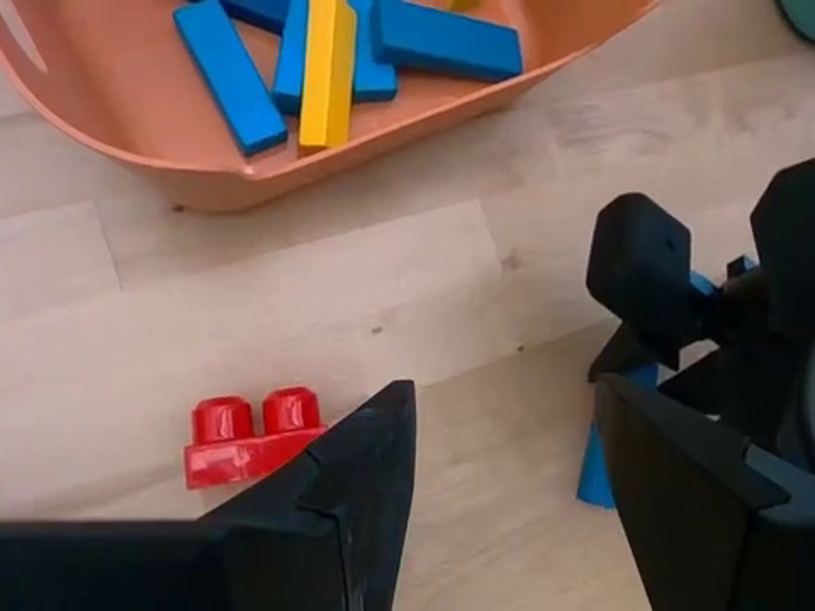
Q: From the fingertips, how would one move along the gripper's axes to arrive at the red studded brick located at 253,437?
A: Left by 97 mm, down by 82 mm, forward by 116 mm
